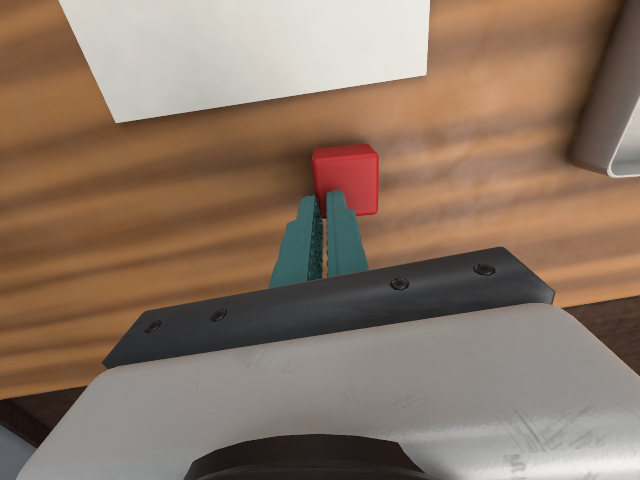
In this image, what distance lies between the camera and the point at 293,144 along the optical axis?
19.9cm

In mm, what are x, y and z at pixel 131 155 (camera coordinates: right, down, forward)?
(-146, -65, 204)

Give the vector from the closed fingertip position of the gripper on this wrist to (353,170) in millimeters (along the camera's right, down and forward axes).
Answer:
(18, -24, -14)

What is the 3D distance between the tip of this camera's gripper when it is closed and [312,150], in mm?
51

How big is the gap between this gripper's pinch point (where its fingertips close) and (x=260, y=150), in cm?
7.0

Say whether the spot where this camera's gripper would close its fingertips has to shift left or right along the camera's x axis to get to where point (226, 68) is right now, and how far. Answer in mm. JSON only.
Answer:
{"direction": "left", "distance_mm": 65}

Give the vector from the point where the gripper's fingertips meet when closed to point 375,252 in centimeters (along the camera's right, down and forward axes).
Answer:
(4.8, 3.3, 6.1)

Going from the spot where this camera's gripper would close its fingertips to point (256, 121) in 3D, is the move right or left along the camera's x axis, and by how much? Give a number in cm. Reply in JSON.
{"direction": "left", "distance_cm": 5.0}

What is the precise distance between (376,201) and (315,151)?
2.23 inches

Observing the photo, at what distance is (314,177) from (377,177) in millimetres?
42

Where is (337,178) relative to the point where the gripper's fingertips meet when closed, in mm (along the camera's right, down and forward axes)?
(8, -19, -11)

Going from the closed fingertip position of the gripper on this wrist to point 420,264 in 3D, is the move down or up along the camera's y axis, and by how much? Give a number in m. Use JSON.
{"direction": "down", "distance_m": 0.028}

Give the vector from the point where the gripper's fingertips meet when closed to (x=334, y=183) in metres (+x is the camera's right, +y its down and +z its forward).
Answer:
(0.006, -0.016, -0.009)

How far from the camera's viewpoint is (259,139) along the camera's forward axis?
19.8 centimetres

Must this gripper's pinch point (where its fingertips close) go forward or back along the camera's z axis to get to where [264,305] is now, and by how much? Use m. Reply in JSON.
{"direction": "back", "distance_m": 0.111}

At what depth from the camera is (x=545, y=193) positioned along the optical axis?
21.8 centimetres

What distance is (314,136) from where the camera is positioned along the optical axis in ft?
0.645

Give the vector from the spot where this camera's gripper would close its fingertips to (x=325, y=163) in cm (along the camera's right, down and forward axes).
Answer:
(0.0, -2.8, -1.5)

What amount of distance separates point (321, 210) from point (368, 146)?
5.6 cm

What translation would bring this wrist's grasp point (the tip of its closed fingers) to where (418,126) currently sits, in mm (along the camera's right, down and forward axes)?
(69, -62, 9)
